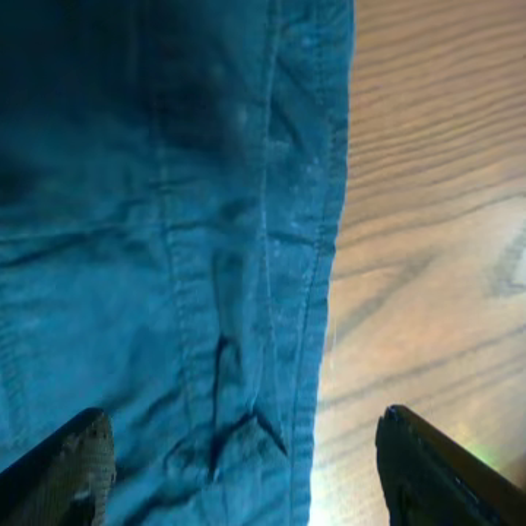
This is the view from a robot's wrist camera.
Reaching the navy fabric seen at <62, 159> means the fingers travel six centimetres to the left, three centimetres up and nine centimetres forward.
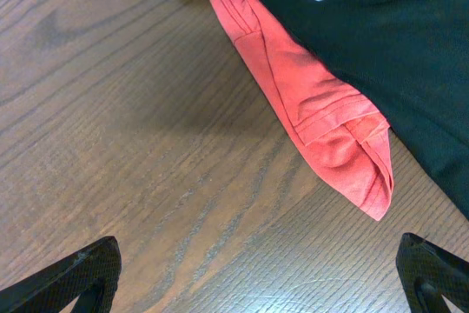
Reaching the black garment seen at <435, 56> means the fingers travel fourteen centimetres to the right, five centimetres up and seventeen centimetres forward.
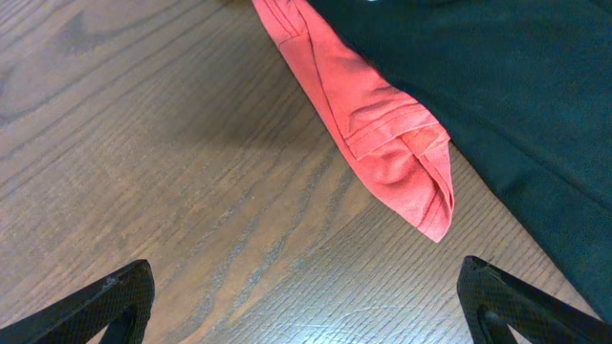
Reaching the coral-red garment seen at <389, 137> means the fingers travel six centimetres to the right, zero centimetres up and thirteen centimetres forward.
